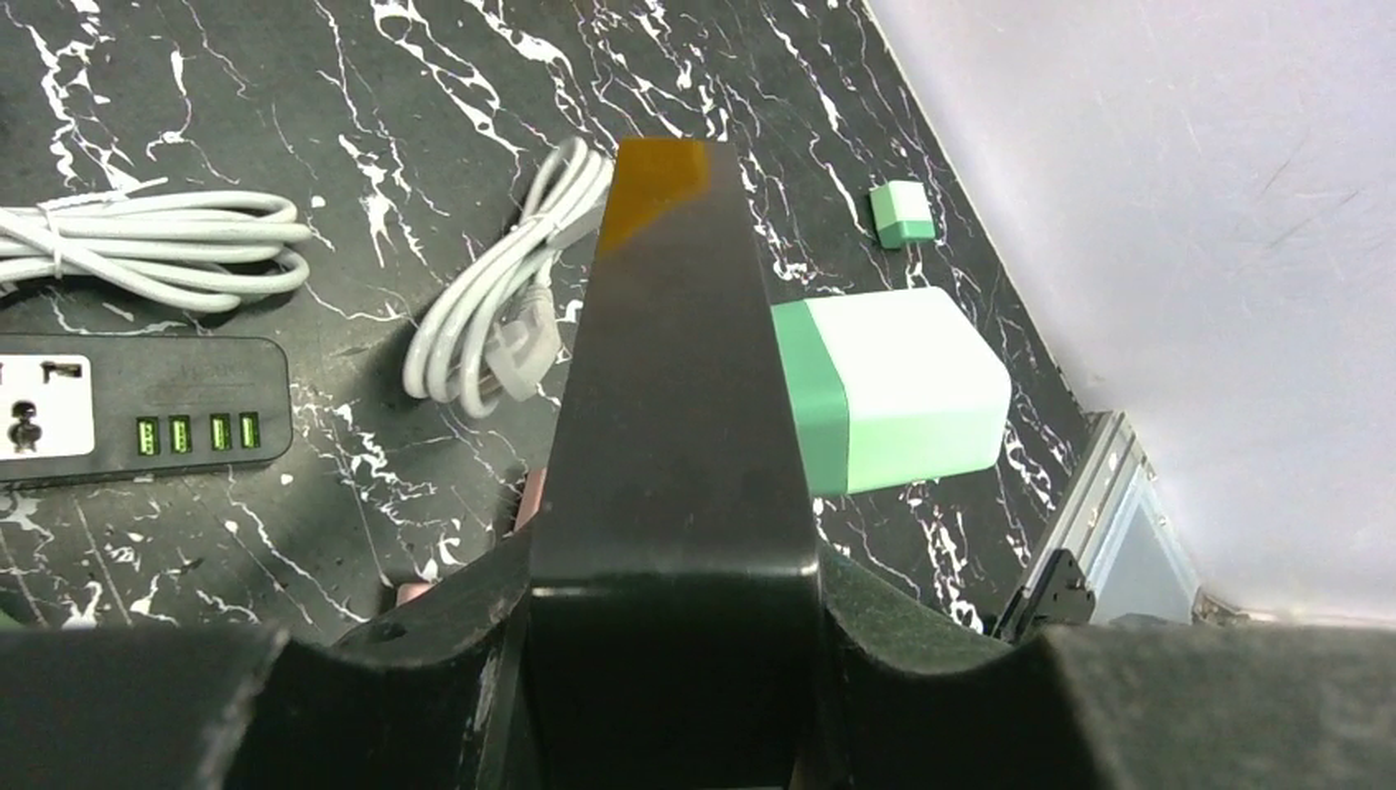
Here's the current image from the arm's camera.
If we moved the black power strip instead of the camera, which way sideways would it need to go to be horizontally centred in the photo?
right
Hey, quick question: would the block at <904, 221> be narrow enough for the gripper if the fingers open to 74 millimeters? Reply YES or NO.
YES
The block at <904, 221> is fixed. To meet it, should the black power strip go farther from the camera or closer to the camera? Reply with one of those two words.
farther
